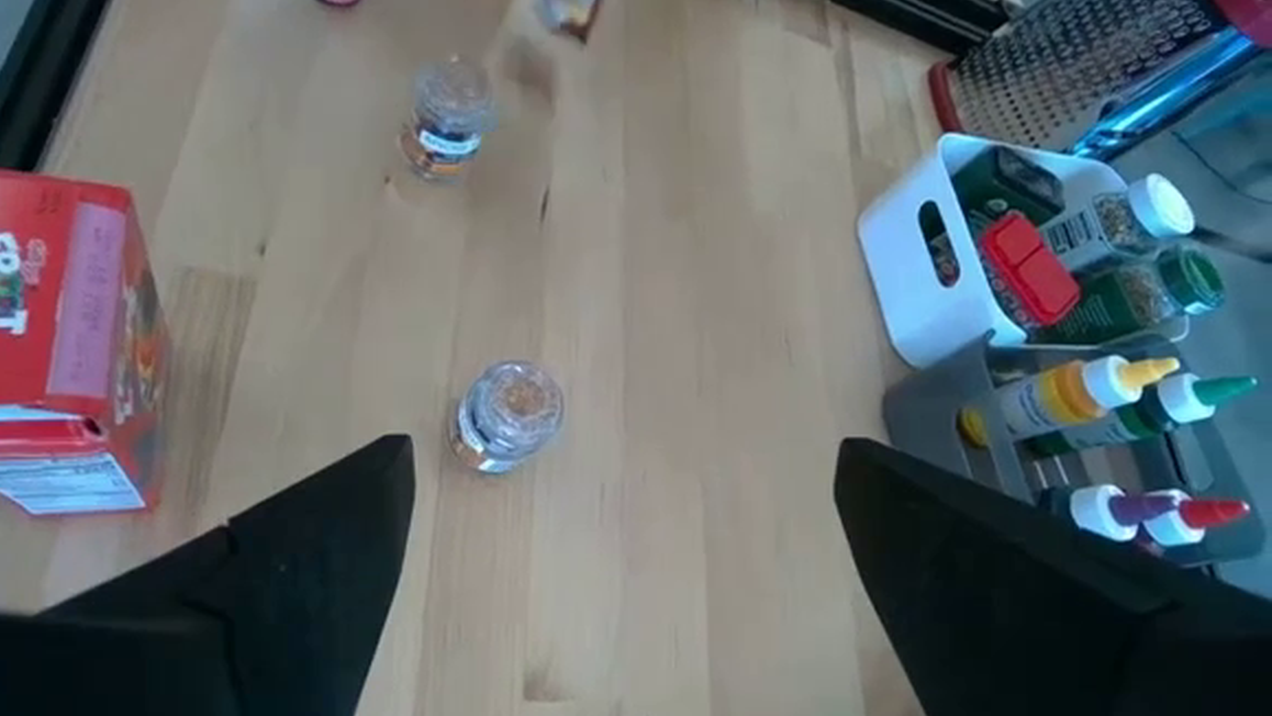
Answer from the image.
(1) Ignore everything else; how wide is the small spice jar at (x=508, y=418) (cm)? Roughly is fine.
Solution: 4
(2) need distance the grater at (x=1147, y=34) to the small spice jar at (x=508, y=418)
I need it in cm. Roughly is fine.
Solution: 52
